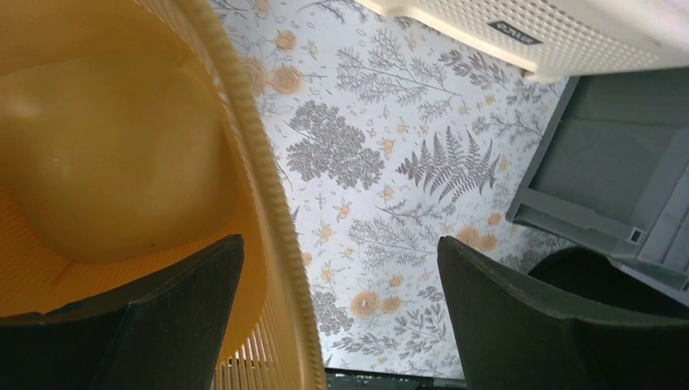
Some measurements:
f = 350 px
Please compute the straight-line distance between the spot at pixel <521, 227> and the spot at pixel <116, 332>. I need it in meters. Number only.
0.567

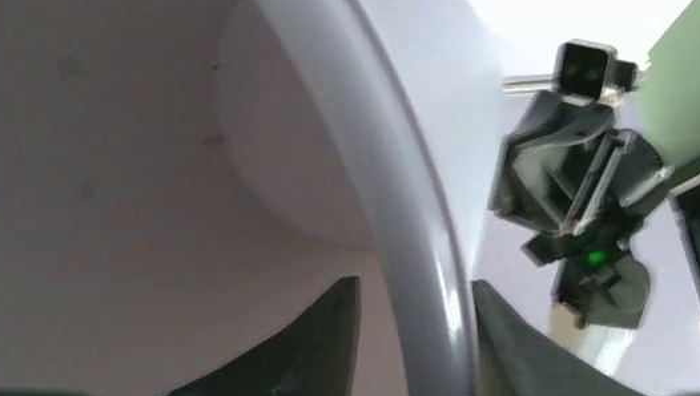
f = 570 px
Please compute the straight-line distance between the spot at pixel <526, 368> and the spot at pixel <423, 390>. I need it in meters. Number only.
0.018

